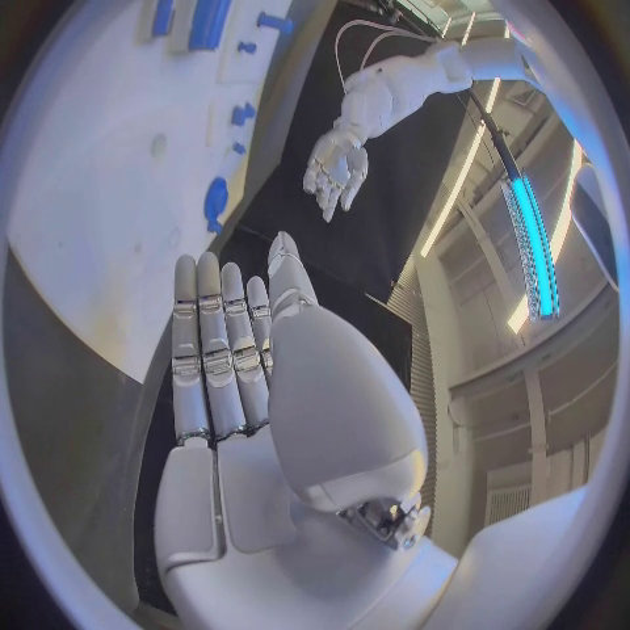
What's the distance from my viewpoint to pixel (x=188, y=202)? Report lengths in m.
0.186 meters
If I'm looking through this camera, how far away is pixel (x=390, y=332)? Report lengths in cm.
114.0 centimeters
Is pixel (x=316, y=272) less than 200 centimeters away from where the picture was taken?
yes
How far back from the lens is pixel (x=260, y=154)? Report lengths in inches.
15.8 inches
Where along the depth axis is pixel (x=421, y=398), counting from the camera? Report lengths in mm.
1151 millimeters
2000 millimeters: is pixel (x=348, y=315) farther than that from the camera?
no
